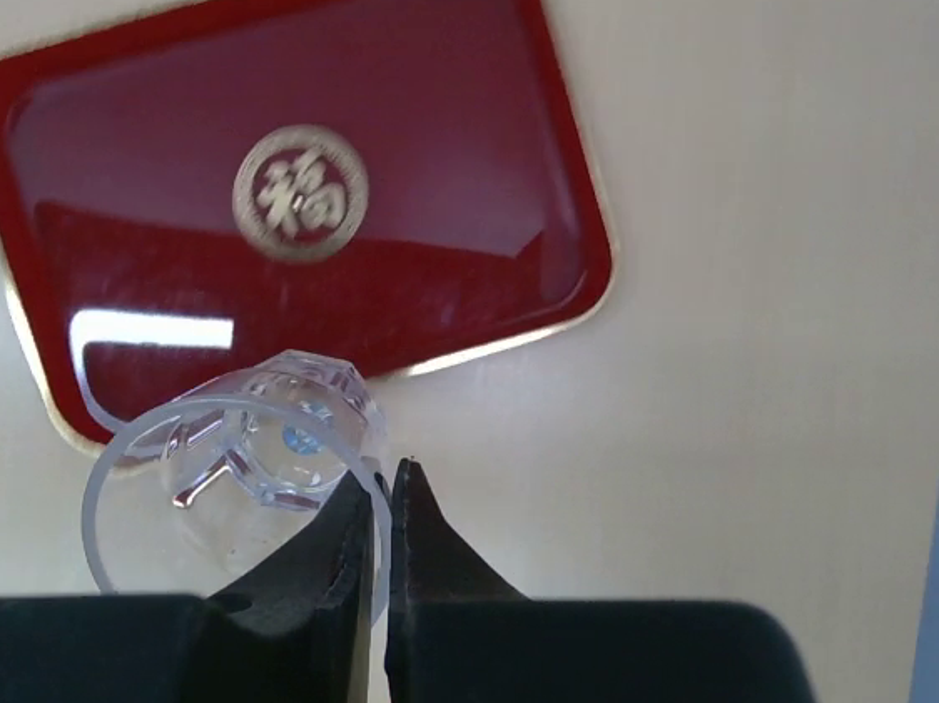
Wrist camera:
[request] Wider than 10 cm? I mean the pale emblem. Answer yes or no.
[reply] No
